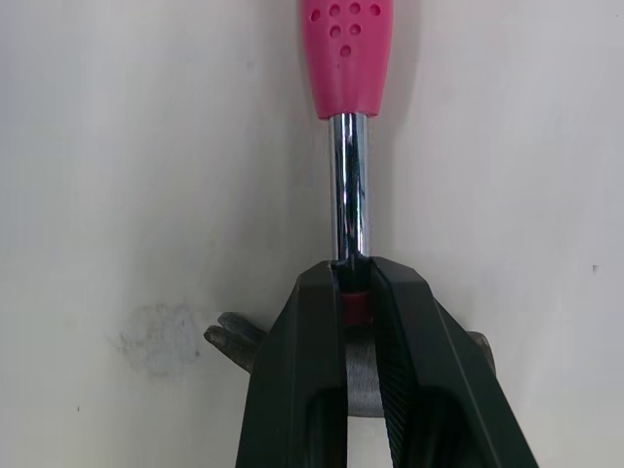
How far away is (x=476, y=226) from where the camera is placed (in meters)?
0.10

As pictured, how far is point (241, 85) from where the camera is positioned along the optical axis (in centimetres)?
10.2

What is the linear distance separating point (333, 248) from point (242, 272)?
0.03m

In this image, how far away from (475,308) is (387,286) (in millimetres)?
41

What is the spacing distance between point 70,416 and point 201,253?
0.213 ft

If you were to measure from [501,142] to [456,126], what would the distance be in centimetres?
1.3

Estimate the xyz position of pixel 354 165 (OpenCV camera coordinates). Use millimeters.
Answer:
(9, -16, 89)

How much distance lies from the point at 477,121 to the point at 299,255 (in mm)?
59

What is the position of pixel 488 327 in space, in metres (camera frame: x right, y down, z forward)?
(0.047, 0.025, 0.104)

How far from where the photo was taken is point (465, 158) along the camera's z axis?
0.331ft

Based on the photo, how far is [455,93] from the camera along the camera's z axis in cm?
10.0

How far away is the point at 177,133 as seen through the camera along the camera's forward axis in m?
0.10

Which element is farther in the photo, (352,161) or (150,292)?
(150,292)

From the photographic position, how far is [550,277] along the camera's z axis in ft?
0.34

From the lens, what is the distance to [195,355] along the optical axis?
0.364ft

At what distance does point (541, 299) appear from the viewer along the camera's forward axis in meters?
0.10

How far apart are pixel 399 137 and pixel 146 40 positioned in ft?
0.24

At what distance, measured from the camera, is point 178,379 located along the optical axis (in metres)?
0.11

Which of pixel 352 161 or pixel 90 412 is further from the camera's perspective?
pixel 90 412

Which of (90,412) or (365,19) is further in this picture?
(90,412)

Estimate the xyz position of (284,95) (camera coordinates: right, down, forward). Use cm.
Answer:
(-0.8, -3.7, 10.2)
